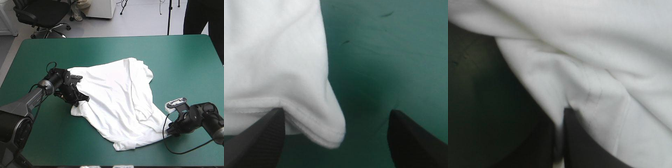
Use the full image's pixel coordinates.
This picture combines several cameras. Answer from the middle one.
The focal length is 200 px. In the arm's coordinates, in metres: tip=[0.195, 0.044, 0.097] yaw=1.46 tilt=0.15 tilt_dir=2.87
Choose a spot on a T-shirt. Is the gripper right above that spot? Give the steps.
T-shirt: pixel (266, 55)
Spot straight below the gripper: (336, 122)
Offset right in the image ≈ -0.042 m
Offset up in the image ≈ 0.040 m
Image right, in the arm's axes = (cos(yaw), sin(yaw)) = (cos(1.46), sin(1.46)) = (0.111, 0.994)
Image up, in the arm's axes = (-sin(yaw), cos(yaw)) = (-0.994, 0.111)
Move = offset right × image right + offset up × image up = -0.042 × (0.111, 0.994) + 0.040 × (-0.994, 0.111) = (-0.044, -0.037) m
Target = tip + move = (0.195, 0.044) + (-0.044, -0.037) = (0.151, 0.007) m
Length of the move = √((-0.044)² + (-0.037)²) = 0.057 m
Lined up (within 0.02 m)? 0.057 ≥ 0.02, so no
